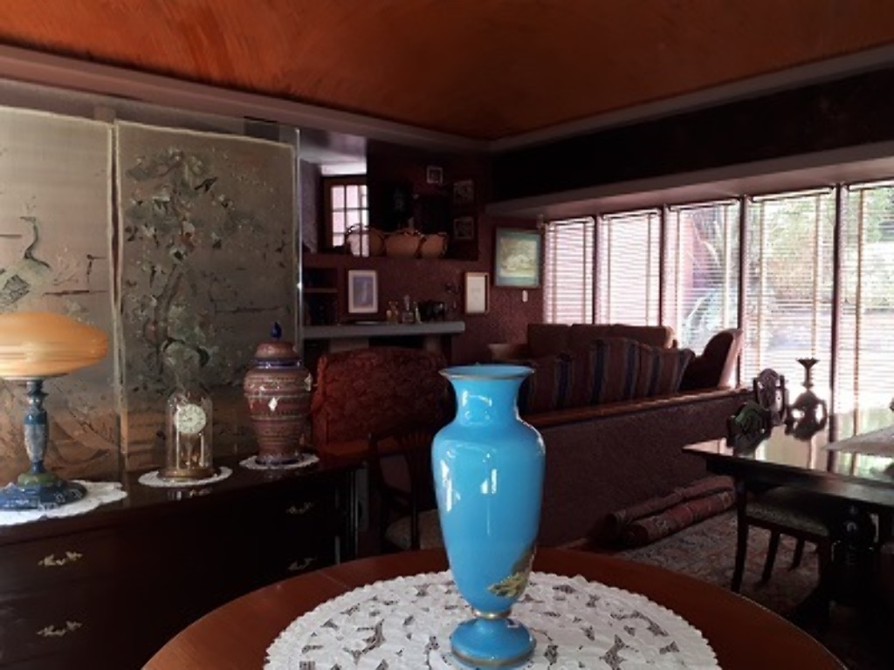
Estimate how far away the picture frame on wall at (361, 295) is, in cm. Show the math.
Edge pixels: (362, 270), (362, 314)
True size ≈ 38.4 cm
Size in the image = 314 − 270 = 44 px
Focal length ≈ 700 px
Distance from the camera = focal length × true size ÷ size in the image = 700 × 38.4 ÷ 44 = 610.9 cm
